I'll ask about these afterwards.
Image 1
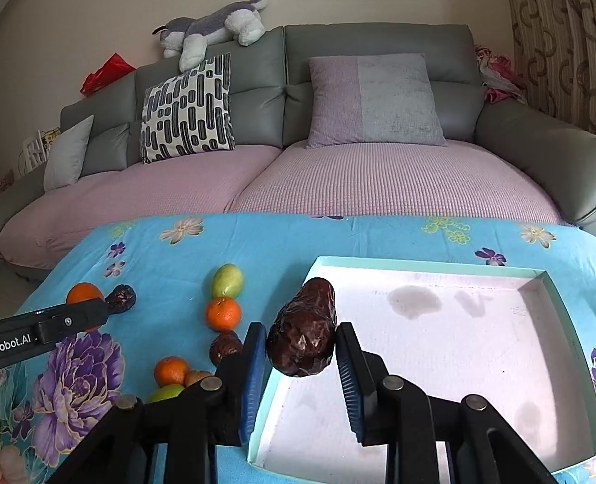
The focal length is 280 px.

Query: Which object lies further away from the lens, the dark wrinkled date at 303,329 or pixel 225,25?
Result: pixel 225,25
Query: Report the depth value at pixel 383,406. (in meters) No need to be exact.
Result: 0.07 m
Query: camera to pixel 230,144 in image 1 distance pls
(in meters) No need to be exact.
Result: 0.89 m
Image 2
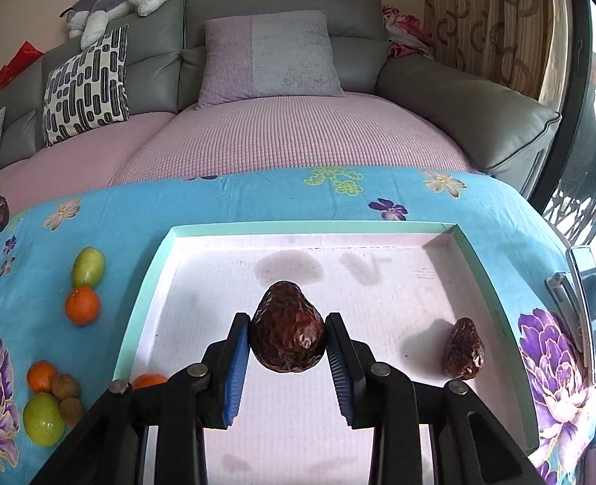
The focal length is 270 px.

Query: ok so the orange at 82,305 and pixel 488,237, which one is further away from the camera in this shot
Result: pixel 488,237
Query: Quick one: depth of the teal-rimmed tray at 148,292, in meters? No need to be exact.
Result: 0.19 m
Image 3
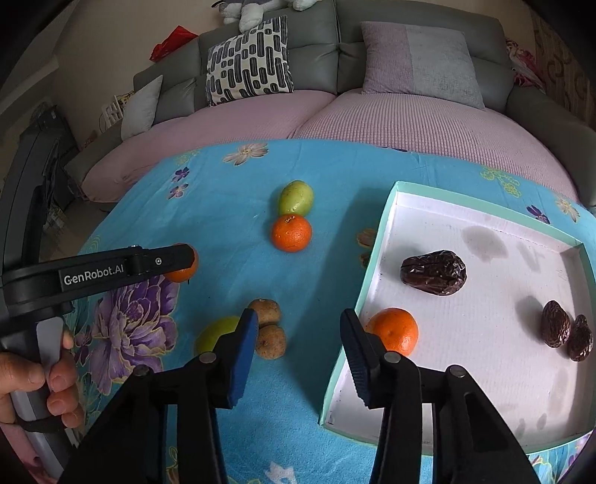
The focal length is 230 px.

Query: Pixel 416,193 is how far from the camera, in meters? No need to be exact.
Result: 0.21 m
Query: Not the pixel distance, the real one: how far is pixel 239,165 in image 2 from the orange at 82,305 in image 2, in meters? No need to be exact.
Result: 0.30 m
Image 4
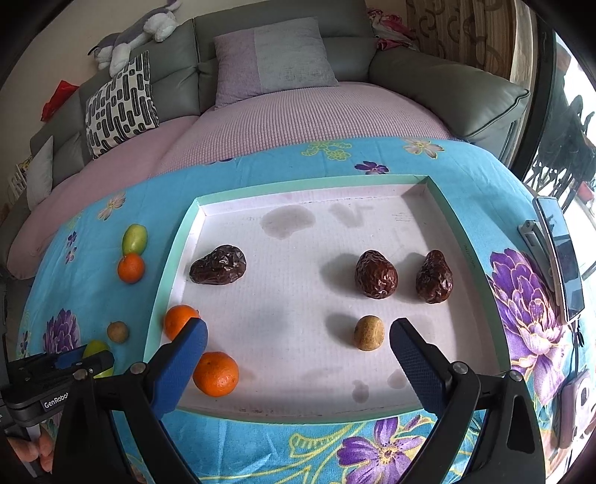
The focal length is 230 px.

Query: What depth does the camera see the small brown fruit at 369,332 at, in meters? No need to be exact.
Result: 0.15 m
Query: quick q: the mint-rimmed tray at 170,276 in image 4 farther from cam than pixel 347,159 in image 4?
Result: no
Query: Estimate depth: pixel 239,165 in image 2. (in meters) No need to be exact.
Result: 0.40 m
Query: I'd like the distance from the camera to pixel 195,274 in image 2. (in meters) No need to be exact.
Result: 0.23 m
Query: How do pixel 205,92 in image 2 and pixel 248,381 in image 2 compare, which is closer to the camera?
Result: pixel 248,381 in image 2
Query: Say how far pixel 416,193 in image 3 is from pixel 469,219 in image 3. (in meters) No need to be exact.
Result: 0.07 m
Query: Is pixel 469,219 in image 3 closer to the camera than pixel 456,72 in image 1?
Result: yes
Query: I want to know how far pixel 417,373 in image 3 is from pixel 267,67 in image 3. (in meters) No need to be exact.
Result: 0.93 m
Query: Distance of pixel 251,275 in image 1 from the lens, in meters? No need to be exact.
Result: 0.35 m
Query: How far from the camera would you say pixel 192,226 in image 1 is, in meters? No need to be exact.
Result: 0.47 m
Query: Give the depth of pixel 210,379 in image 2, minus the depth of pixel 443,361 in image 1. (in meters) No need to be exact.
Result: -0.14 m
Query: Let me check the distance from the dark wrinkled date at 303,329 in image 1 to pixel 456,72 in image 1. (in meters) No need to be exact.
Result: 1.13 m
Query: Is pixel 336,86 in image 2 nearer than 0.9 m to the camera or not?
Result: yes
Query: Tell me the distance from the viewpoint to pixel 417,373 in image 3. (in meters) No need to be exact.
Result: 0.06 m
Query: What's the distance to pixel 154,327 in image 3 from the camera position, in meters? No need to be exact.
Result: 0.19 m
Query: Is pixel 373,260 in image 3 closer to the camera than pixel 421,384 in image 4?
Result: no
